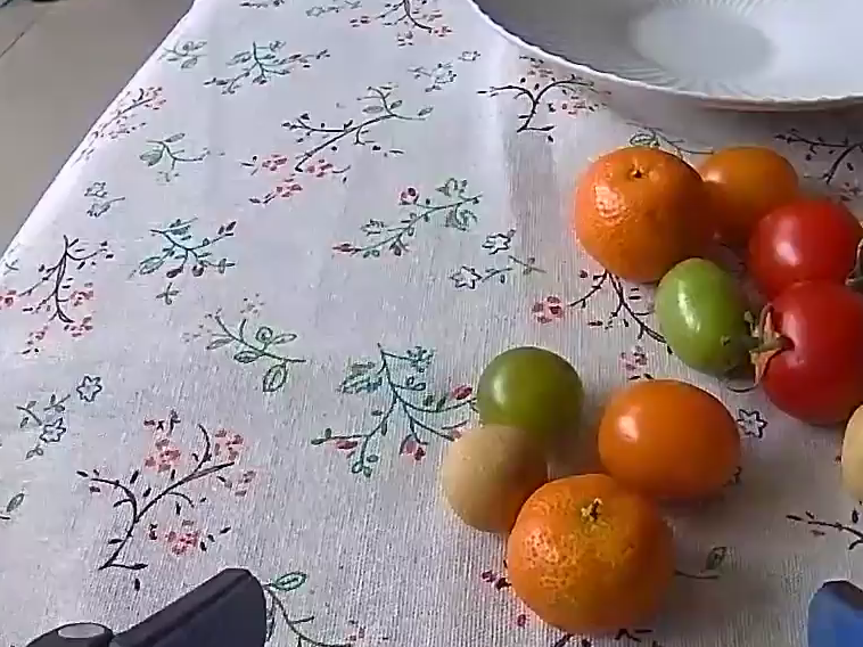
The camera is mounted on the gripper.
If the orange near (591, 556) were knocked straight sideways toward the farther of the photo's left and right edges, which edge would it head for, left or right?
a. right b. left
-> b
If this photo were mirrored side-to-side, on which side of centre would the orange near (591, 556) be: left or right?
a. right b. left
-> b
